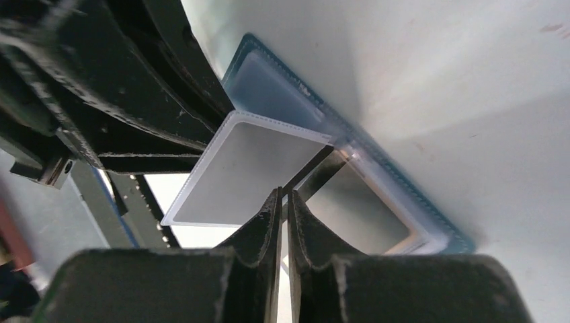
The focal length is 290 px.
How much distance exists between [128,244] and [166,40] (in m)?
0.287

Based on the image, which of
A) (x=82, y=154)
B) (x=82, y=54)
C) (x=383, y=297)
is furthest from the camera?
(x=82, y=154)

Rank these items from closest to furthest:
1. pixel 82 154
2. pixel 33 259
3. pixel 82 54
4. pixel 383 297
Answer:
pixel 383 297
pixel 82 54
pixel 82 154
pixel 33 259

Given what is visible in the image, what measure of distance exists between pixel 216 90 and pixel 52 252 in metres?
0.529

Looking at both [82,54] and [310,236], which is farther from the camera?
[310,236]

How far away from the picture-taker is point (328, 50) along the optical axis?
0.141 meters

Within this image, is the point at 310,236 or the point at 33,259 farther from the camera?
the point at 33,259

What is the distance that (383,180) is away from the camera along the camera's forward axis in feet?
0.448

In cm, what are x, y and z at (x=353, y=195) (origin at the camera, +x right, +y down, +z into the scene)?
(3.3, 1.7, 14.2)

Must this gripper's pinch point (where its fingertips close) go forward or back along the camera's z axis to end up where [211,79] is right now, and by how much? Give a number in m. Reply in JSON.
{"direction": "back", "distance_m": 0.028}

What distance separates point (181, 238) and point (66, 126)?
19.3 centimetres

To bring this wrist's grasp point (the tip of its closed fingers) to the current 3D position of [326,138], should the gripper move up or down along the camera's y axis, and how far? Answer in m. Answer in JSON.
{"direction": "up", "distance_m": 0.028}

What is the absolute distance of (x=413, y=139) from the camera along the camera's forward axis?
0.442 feet

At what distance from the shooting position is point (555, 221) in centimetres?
11.7

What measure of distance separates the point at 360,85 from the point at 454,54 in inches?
1.59

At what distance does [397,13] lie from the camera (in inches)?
4.77

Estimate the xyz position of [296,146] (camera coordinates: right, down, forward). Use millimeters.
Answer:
(4, -7, 138)

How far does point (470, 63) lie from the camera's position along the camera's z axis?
0.375 ft

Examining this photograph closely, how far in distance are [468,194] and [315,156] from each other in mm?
72

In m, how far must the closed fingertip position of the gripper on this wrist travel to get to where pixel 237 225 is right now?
0.050

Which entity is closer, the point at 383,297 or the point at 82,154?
the point at 383,297

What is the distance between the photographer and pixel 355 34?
132 mm

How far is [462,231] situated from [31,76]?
16.8 centimetres

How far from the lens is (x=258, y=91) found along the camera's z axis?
15.8 centimetres

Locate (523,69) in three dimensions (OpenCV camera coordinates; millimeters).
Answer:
(88, -34, 107)

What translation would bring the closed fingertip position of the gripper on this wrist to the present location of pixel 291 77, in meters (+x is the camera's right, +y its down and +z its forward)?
(0.004, -0.061, 0.002)

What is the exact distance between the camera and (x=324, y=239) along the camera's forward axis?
8.3 cm
